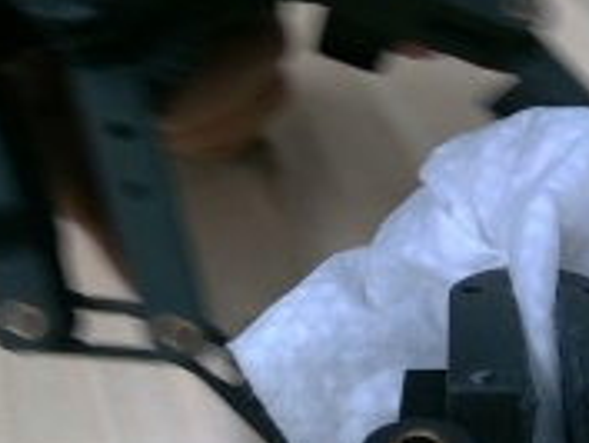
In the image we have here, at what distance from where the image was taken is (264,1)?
0.139m

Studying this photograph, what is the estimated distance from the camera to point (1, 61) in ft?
0.435

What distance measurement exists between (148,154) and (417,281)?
53 millimetres

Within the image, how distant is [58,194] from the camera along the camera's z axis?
0.443ft

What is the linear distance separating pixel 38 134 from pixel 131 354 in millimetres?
40

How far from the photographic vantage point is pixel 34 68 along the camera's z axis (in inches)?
5.36

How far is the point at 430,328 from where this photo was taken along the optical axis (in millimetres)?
89

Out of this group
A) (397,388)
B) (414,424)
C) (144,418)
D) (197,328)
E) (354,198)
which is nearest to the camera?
(414,424)

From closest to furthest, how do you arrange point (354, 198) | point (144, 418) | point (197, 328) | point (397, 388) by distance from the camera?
point (397, 388) → point (197, 328) → point (144, 418) → point (354, 198)

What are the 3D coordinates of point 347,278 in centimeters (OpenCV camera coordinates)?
(0.7, 0.7, 9.4)

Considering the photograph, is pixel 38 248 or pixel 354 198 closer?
pixel 38 248

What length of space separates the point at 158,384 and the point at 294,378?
101 millimetres

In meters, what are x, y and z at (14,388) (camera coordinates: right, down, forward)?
(-0.068, 0.042, 0.196)

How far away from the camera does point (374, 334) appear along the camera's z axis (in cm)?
8.9

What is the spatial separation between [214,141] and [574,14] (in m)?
0.123

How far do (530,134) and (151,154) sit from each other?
6.1 cm

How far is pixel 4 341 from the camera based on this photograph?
0.122 metres

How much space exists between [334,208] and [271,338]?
0.113 m

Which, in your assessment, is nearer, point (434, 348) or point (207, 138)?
point (434, 348)

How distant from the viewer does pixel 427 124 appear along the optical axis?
211 millimetres

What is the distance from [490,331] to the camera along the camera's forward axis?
0.246 ft

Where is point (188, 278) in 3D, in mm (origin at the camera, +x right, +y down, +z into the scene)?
(-16, 9, 120)

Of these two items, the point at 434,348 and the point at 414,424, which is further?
the point at 434,348
